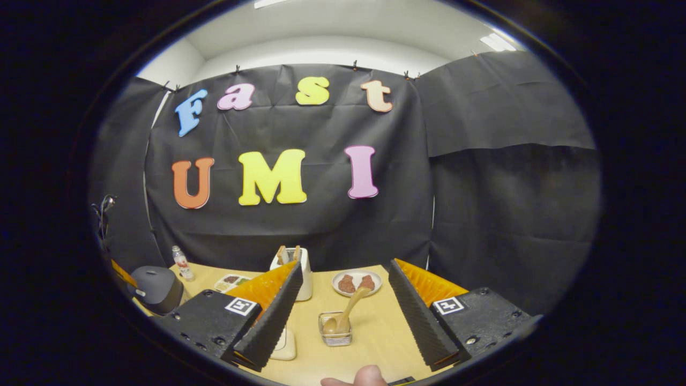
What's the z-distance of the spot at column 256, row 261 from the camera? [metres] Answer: roughly 0.791 m
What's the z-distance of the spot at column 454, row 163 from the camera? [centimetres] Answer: roughly 83.7 cm
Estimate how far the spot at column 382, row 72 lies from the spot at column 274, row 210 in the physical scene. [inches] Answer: roughly 55.2 in
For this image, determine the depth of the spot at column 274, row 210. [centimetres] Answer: roughly 83.6 cm
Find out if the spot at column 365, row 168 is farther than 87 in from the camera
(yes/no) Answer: no
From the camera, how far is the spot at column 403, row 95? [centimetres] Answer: roughly 100.9 cm
